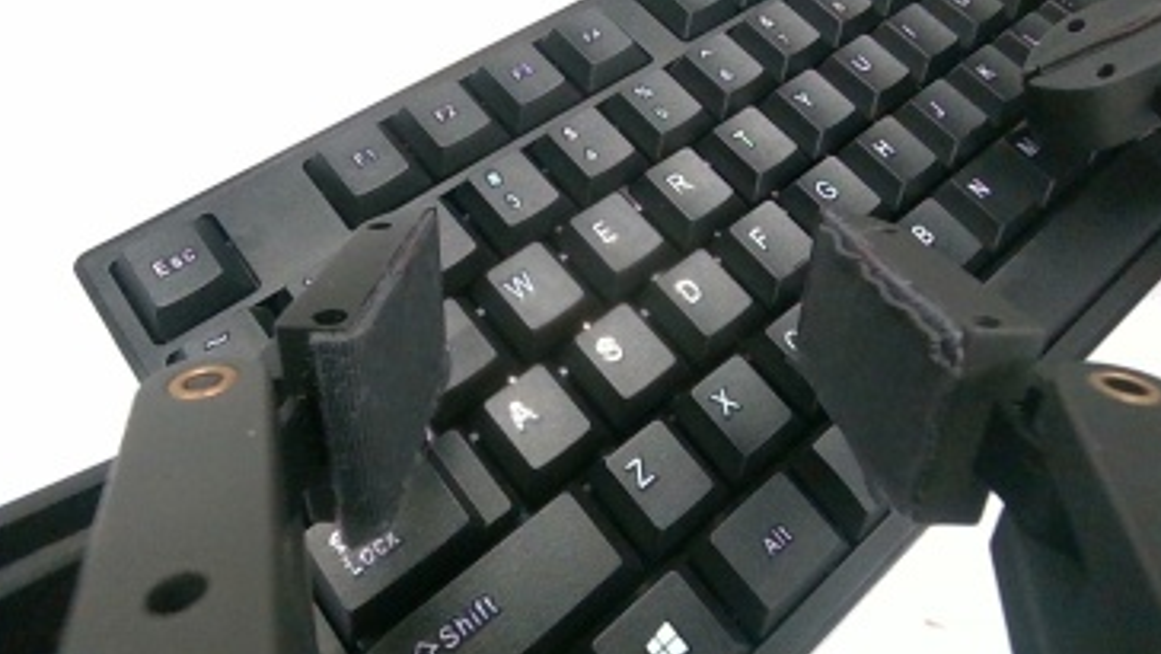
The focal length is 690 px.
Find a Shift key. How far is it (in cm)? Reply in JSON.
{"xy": [486, 630], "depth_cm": 9.9}
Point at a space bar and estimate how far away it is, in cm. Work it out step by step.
Location: (1073, 256)
Opposite edges: (1062, 211), (1121, 269)
Size in pixels = √((1121 − 1062)² + (269 − 211)²) = 83 px
Actual size ≈ 1.6 cm
Distance = focal length × actual size ÷ size in pixels = 690 × 1.6 ÷ 83 = 13.3 cm
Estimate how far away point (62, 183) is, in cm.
14.7
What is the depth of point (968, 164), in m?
0.151
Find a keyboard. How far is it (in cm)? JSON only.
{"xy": [645, 534], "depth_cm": 10.8}
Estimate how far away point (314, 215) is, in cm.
12.8
